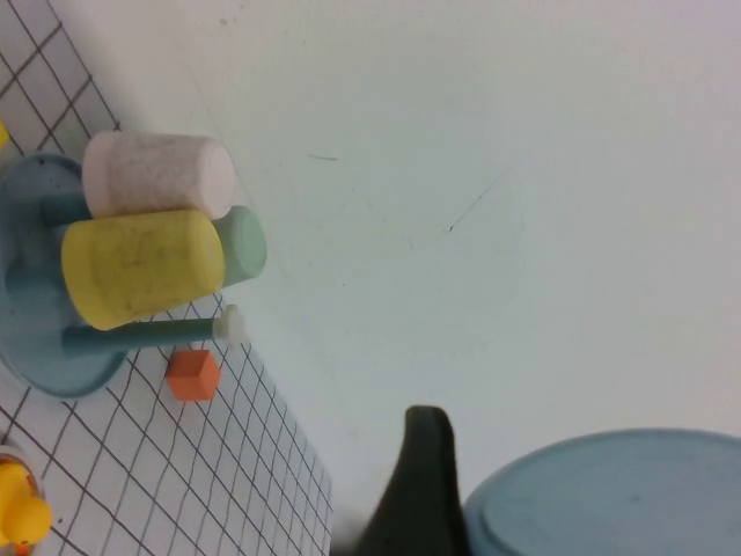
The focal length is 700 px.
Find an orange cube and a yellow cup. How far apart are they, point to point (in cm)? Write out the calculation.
Orange cube: at (193, 373), depth ~ 72.5 cm
Yellow cup: at (132, 266), depth ~ 49.4 cm
Offset across the image ~ 10.5 cm
Depth offset = 72.5 - 49.4 = 23.1 cm
Distance = sqrt(offset across the image**2 + depth offset**2) = sqrt(10.5**2 + 23.1**2) = 25.4 cm
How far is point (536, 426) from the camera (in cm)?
97.0
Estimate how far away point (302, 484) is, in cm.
107.0
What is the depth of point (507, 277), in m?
0.800
